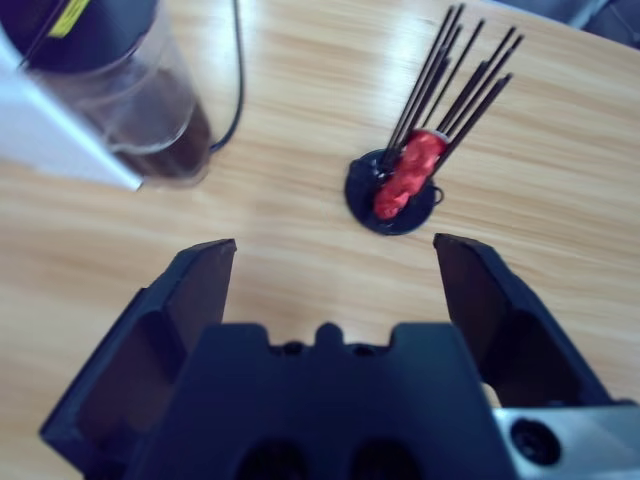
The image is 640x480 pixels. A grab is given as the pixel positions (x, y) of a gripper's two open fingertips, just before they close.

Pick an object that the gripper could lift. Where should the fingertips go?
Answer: [[413, 70], [493, 118]]

